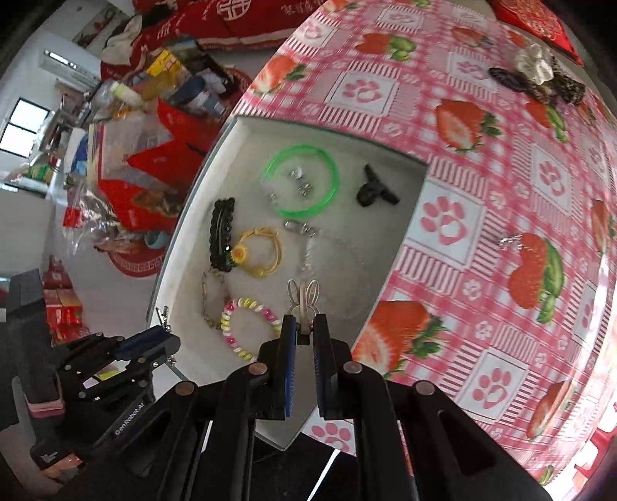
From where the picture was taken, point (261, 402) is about 3 in away.
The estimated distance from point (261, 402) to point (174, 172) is 18 in.
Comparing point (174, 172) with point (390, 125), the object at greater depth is point (174, 172).
